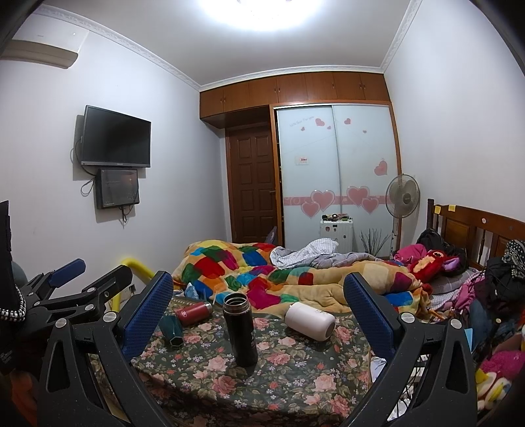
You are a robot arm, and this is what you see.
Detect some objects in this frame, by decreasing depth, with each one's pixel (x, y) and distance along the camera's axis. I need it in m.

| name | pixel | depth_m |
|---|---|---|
| wooden door | [250, 153] | 3.088 |
| wooden door | [211, 103] | 2.492 |
| wooden door | [236, 96] | 2.382 |
| wooden door | [263, 91] | 2.272 |
| white sliding wardrobe | [337, 158] | 2.186 |
| wooden door | [291, 87] | 2.167 |
| wooden door | [320, 85] | 2.059 |
| white suitcase | [341, 231] | 1.961 |
| wooden door | [348, 85] | 1.958 |
| wooden door | [374, 86] | 1.859 |
| electric fan | [402, 194] | 1.545 |
| black television | [109, 138] | 1.143 |
| colorful patchwork blanket | [216, 269] | 1.097 |
| colorful patchwork blanket | [416, 302] | 0.614 |
| red bottle | [195, 313] | 0.603 |
| white cylindrical container | [319, 325] | 0.460 |
| black bottle | [237, 314] | 0.385 |

